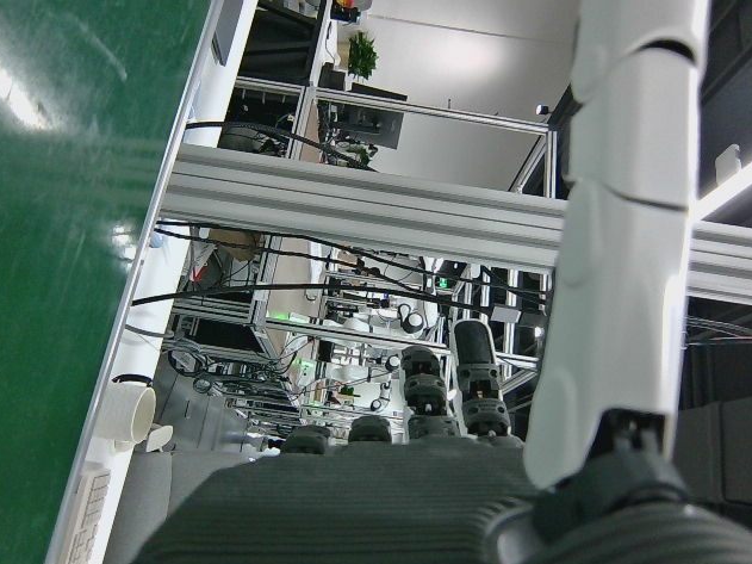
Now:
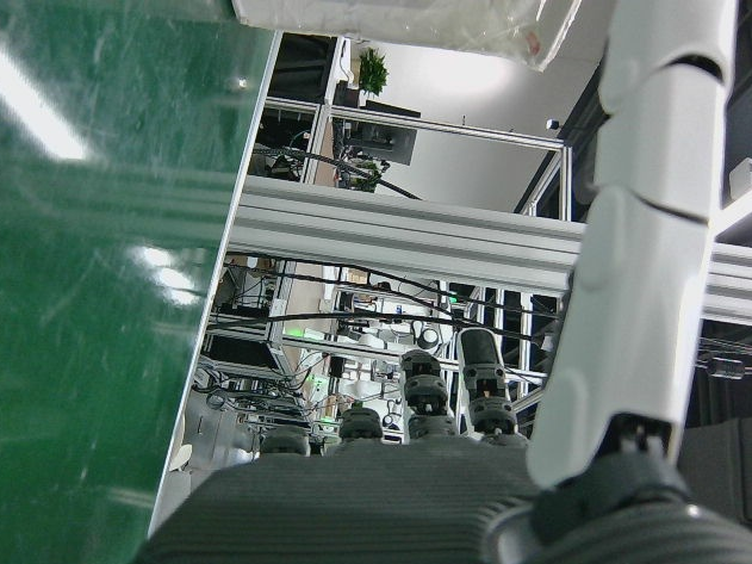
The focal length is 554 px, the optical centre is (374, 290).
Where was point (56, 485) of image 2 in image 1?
out of view
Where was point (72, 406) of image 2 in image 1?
out of view
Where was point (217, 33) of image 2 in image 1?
out of view
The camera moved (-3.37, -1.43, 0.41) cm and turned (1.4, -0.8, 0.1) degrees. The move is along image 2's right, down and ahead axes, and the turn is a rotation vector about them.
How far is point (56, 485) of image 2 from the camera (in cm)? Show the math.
In image 1: out of view, so can't triangulate
Depth ≈ 15.8 cm
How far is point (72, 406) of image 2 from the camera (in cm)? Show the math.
In image 1: out of view, so can't triangulate
Depth ≈ 15.8 cm
